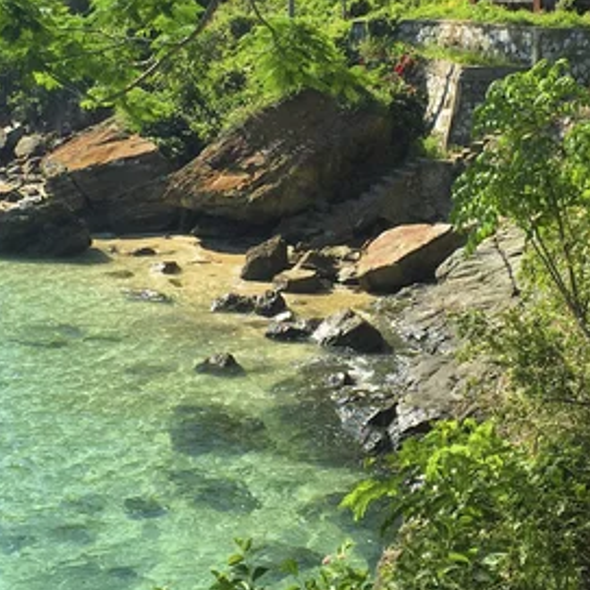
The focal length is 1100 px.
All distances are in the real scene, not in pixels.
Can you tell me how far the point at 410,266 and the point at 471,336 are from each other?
10179 millimetres

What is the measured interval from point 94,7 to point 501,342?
133 inches

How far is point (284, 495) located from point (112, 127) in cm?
1477

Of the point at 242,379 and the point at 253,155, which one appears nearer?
the point at 242,379

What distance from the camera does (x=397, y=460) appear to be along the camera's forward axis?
4.51m

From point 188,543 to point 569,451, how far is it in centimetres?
535

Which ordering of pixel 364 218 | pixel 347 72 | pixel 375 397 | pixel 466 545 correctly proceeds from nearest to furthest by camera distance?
pixel 466 545
pixel 347 72
pixel 375 397
pixel 364 218

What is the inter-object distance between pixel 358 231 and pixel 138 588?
11.5 m

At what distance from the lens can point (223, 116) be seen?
22.9m

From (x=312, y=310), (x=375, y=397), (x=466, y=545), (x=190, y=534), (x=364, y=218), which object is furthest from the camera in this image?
(x=364, y=218)

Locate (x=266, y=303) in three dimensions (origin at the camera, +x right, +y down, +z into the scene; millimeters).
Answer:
(-417, 113, 16372)

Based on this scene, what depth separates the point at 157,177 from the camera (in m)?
22.3

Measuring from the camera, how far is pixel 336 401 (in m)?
12.7

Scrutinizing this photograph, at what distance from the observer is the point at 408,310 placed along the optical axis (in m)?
15.7

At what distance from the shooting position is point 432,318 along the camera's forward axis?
14.8 m

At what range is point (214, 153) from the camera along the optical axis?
21.0 meters

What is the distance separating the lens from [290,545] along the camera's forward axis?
30.7 feet

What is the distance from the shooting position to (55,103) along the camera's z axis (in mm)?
29318

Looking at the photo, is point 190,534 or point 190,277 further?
point 190,277

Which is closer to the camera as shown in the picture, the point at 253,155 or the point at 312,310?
the point at 312,310

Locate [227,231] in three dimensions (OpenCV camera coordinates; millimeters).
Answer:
(-1275, -1206, 20777)

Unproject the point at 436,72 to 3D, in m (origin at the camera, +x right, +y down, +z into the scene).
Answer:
(2.91, -4.56, 22.18)

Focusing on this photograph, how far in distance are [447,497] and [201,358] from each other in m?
10.7
